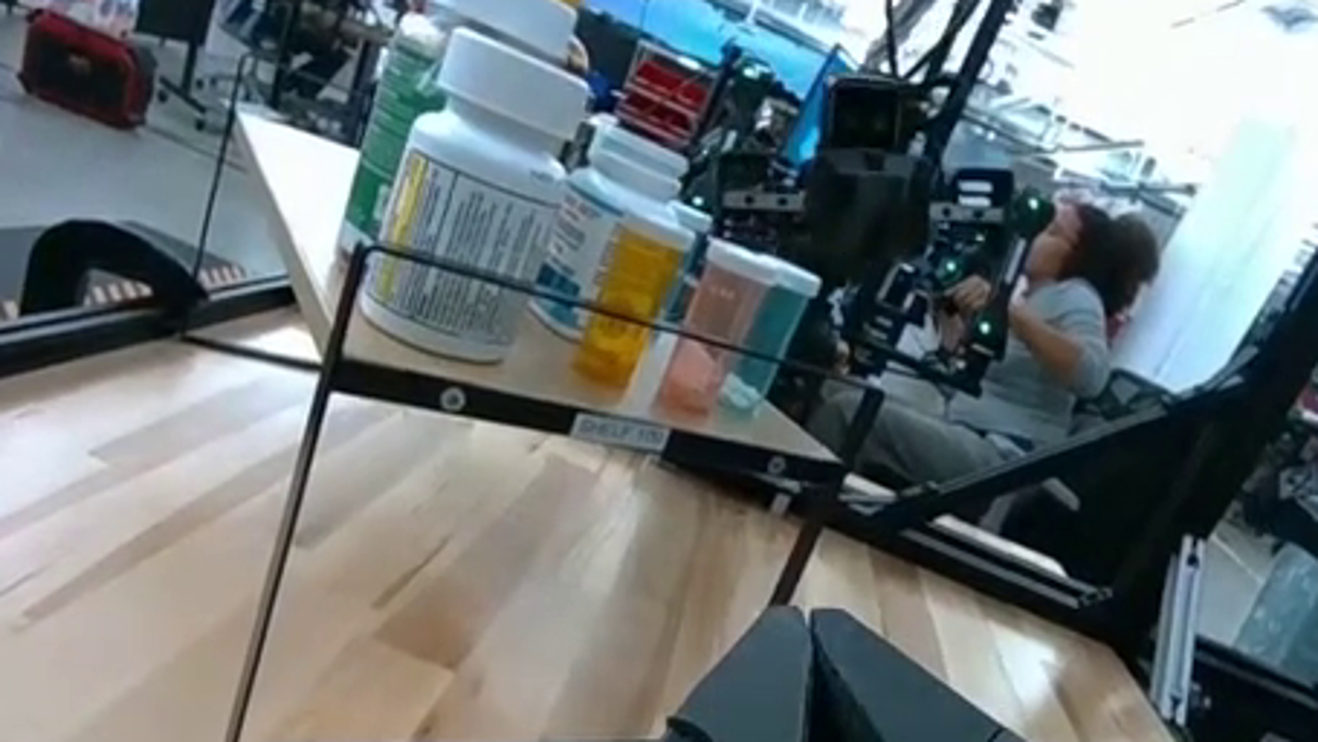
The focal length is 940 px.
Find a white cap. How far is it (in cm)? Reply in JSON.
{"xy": [502, 79], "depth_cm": 27.0}
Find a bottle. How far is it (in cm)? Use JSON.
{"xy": [476, 198], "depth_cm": 27.7}
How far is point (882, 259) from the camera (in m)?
0.578
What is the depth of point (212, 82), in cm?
517.1
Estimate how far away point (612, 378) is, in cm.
34.4
